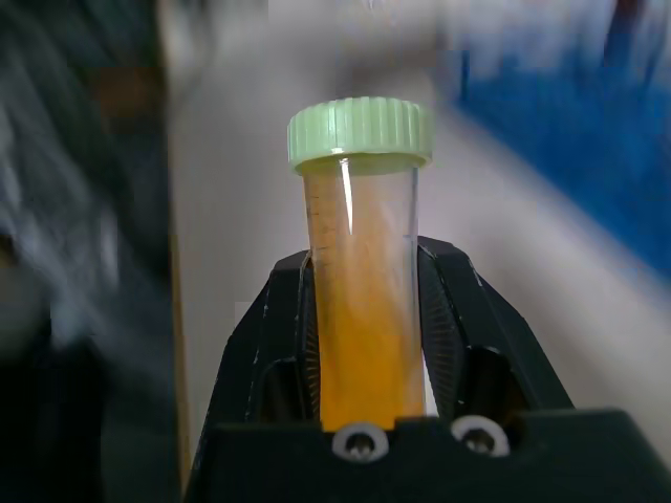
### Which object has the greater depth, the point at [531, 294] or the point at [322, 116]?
the point at [531, 294]

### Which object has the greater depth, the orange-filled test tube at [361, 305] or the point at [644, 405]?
the point at [644, 405]

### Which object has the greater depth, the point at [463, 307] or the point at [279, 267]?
the point at [279, 267]

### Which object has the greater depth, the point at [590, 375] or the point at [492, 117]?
the point at [492, 117]

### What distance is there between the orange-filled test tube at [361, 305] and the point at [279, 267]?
21 mm

